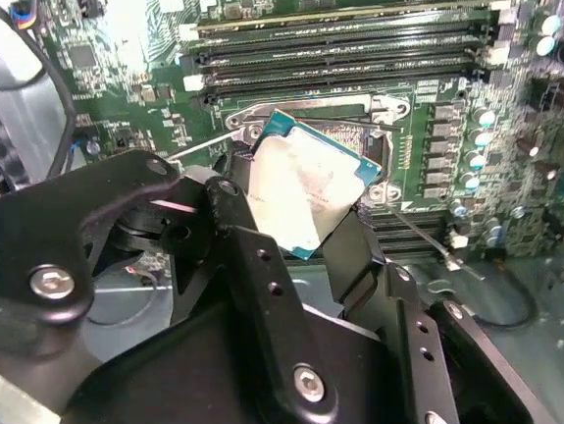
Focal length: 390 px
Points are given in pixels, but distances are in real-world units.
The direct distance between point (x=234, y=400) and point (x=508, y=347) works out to 22 cm.
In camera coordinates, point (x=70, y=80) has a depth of 21 cm.
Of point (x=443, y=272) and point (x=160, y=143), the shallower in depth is point (x=160, y=143).
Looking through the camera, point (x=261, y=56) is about 20 cm away.
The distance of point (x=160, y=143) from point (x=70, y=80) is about 6 cm.
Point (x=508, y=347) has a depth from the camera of 23 cm.
